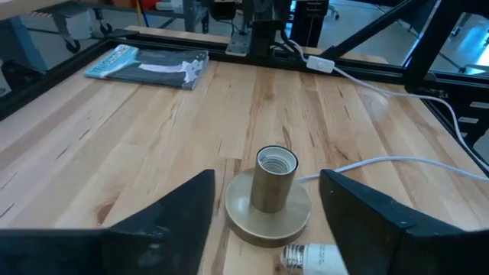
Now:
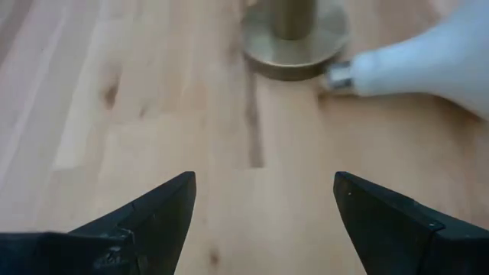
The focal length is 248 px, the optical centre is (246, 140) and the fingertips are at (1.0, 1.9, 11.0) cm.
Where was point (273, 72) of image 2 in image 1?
[244, 234]
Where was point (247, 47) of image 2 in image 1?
[228, 207]
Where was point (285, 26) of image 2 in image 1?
[260, 200]
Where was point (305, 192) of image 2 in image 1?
out of view
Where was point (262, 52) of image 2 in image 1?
[239, 215]
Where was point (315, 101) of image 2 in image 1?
[272, 270]
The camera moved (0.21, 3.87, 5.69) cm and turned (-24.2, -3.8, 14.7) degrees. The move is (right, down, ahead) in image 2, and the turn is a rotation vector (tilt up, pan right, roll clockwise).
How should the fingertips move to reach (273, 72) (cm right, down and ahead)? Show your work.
In image 1: (244, 234)
Lens distortion: small
With the camera's turn undone = (244, 234) rotated by (24.2, 3.8, -14.7) degrees = (270, 122)
Disparity in y = 122 - 72 = 50 px
Pixels from centre = 122 - 140 = -18 px
Depth = (focal length * move down - pixels from centre * move ahead) / disparity = (248 * 3.87 - (-18) * 5.69) / 50 = (959.76 - (-102.42)) / 50 = 1062.18 / 50 = 21.2 cm
Right of the camera = (x - centre x) * depth / focal length = (273 - 246) * 21.2 / 248 = 2.3 cm
Down from the camera = (y - centre y) * depth / focal length = (72 - 140) * 21.2 / 248 = -5.8 cm
From the fingertips = (right, down, depth) - fingertips = (2.3, -5.8, 21.2) - (1.0, 1.9, 11.0) = (1.3, -7.7, 10.2) cm
Between the fingers? no
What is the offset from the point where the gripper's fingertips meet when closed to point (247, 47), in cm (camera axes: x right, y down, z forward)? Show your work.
In image 1: (228, 207)
Lens distortion: small
With the camera's turn undone = (228, 207) rotated by (24.2, 3.8, -14.7) degrees = (249, 102)
Disparity in y = 102 - 47 = 55 px
Pixels from centre = 102 - 140 = -38 px
Depth = (focal length * move down - pixels from centre * move ahead) / disparity = (248 * 3.87 - (-38) * 5.69) / 55 = (959.76 - (-216.22)) / 55 = 1175.98 / 55 = 21.4 cm
Right of the camera = (x - centre x) * depth / focal length = (247 - 246) * 21.4 / 248 = 0.1 cm
Down from the camera = (y - centre y) * depth / focal length = (47 - 140) * 21.4 / 248 = -8.0 cm
From the fingertips = (right, down, depth) - fingertips = (0.1, -8.0, 21.4) - (1.0, 1.9, 11.0) = (-0.9, -9.9, 10.4) cm
Between the fingers? no
